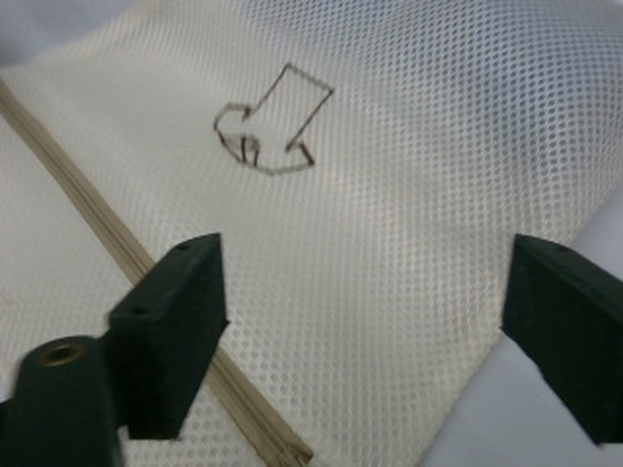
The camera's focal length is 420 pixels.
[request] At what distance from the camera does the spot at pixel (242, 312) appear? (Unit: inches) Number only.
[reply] 6.8
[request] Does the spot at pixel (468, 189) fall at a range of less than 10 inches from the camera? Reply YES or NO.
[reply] YES.
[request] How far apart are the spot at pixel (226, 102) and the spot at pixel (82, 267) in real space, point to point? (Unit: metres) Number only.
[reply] 0.109
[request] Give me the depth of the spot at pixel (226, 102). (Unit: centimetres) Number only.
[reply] 22.9
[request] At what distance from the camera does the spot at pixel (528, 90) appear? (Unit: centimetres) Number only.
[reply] 19.1
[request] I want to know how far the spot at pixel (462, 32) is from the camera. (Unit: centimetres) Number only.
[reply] 20.5
